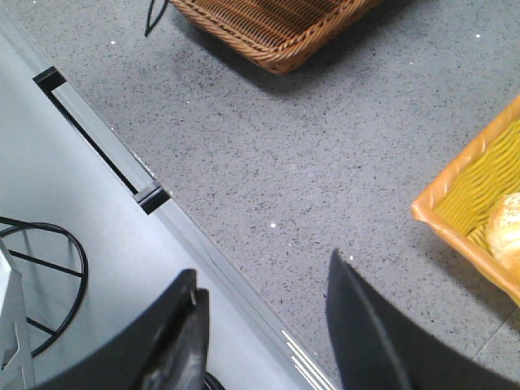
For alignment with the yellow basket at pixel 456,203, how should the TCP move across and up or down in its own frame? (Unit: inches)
Right by 5.5 in, down by 1.7 in
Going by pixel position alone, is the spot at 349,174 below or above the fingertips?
Above
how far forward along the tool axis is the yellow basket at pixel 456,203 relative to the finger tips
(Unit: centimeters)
About 17.0 cm
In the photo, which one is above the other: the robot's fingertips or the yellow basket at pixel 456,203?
The yellow basket at pixel 456,203
